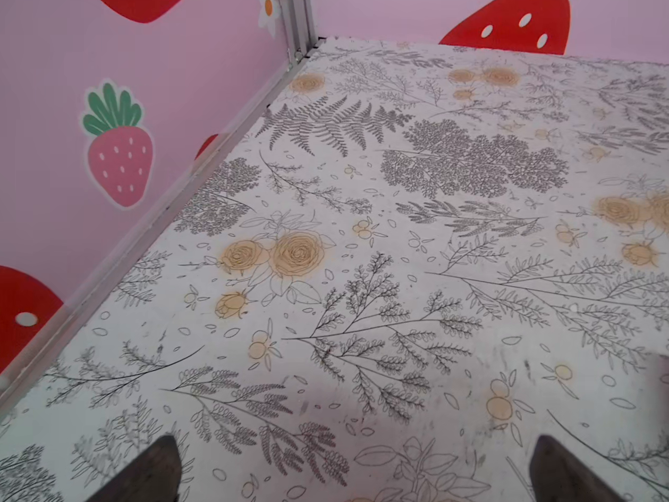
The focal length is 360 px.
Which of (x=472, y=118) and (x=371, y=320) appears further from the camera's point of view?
(x=472, y=118)

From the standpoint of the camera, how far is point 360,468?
17.4cm

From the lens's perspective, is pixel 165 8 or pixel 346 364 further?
pixel 165 8

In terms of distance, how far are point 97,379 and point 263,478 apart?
118mm

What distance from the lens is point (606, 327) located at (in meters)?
0.199

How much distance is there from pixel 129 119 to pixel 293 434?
0.939 feet

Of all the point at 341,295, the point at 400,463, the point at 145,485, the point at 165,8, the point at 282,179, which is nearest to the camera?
the point at 145,485

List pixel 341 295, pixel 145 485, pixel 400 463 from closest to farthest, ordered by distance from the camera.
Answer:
pixel 145 485, pixel 400 463, pixel 341 295

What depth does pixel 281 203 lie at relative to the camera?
0.296m

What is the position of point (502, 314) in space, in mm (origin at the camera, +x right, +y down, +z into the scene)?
(104, 37, 212)

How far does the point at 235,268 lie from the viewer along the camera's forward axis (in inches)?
10.23

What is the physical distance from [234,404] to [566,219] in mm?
252

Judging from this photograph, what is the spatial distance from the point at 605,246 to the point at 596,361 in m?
0.086

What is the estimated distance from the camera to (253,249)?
269 mm

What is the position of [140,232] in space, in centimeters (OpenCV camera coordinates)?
(-18.3, -1.7, 35.5)

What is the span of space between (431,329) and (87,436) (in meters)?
0.197

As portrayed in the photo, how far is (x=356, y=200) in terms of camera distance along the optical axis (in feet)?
0.947

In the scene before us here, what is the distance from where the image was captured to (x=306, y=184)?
308 millimetres

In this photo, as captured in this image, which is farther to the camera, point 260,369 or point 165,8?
point 165,8

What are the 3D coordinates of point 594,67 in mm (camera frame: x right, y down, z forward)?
(291, -190, 376)

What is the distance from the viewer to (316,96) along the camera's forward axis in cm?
39.7

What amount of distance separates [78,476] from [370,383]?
0.153m

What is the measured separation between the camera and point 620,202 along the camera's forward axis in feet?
0.837
